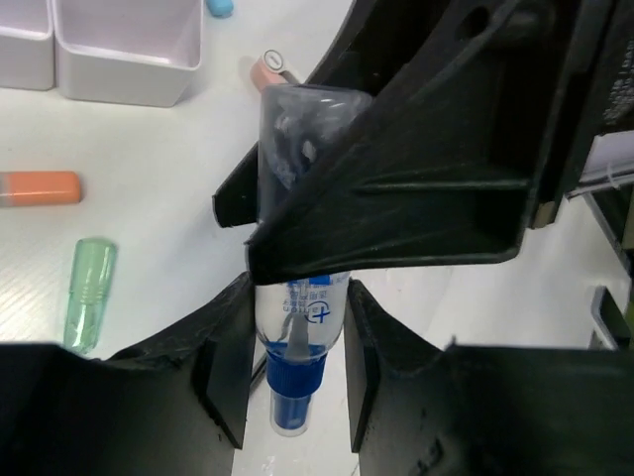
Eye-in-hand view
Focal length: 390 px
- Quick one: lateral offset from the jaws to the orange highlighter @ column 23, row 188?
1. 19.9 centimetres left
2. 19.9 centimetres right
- 1. 19.9 centimetres left
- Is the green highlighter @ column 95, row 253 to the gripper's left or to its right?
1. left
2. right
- 1. left
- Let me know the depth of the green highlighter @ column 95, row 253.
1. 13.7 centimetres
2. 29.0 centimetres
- 2. 29.0 centimetres
